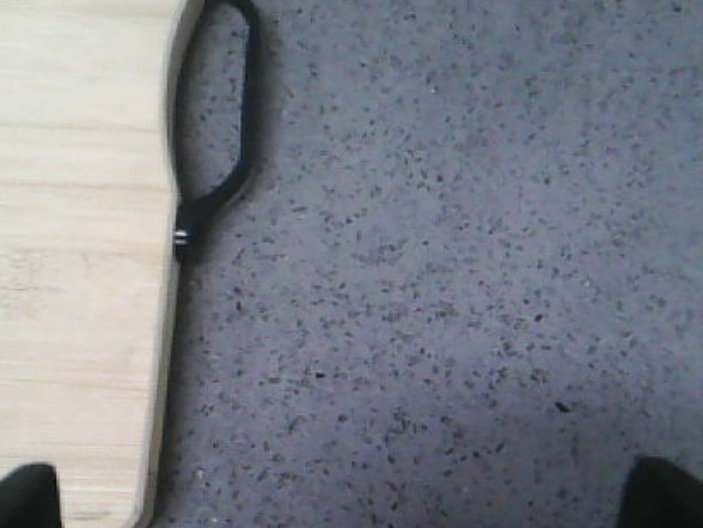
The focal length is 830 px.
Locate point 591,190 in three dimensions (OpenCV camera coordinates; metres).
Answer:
(0.079, -0.024, 0.276)

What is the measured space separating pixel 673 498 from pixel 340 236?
0.576 feet

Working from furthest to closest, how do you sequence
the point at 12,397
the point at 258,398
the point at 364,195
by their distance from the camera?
the point at 364,195
the point at 258,398
the point at 12,397

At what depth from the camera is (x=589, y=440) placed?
24.6cm

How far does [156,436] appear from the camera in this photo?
23.1 centimetres

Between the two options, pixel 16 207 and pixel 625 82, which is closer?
pixel 16 207

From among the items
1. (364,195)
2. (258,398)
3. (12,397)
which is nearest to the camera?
(12,397)

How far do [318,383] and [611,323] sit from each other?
0.306ft

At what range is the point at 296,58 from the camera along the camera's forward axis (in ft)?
0.952

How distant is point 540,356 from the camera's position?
0.255 metres

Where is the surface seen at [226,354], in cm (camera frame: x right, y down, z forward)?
(-3.8, 2.7, 25.2)

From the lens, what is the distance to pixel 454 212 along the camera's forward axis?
0.891 feet

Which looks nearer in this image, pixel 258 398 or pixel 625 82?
pixel 258 398

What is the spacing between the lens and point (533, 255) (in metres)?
0.267

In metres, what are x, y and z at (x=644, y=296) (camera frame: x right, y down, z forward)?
(0.092, 0.010, 0.264)

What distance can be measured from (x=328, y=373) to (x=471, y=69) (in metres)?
0.118

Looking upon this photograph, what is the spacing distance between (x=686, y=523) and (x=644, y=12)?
24.7 cm

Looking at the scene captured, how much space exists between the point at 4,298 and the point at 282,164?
0.094m

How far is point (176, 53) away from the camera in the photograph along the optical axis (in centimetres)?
27.6

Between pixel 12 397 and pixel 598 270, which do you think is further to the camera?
pixel 598 270

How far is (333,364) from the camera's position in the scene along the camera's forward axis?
0.827 feet

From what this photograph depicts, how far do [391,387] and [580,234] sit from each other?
0.263 ft

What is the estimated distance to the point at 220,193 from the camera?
0.259 metres
